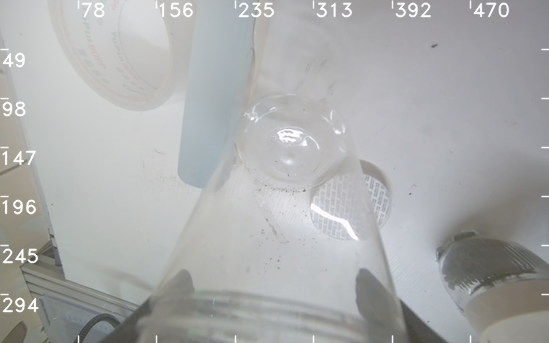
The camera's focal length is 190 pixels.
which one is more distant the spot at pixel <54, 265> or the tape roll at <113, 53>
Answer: The spot at pixel <54, 265>
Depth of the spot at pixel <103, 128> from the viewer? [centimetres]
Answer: Approximately 22 centimetres
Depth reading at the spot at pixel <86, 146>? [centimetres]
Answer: Approximately 23 centimetres
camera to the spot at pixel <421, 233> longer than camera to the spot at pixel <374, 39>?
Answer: Yes
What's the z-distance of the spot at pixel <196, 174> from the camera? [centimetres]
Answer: Approximately 15 centimetres
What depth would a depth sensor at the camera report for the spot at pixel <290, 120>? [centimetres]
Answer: Approximately 18 centimetres
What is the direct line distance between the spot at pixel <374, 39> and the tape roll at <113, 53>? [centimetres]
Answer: Approximately 23 centimetres
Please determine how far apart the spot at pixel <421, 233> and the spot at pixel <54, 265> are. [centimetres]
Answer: Approximately 58 centimetres
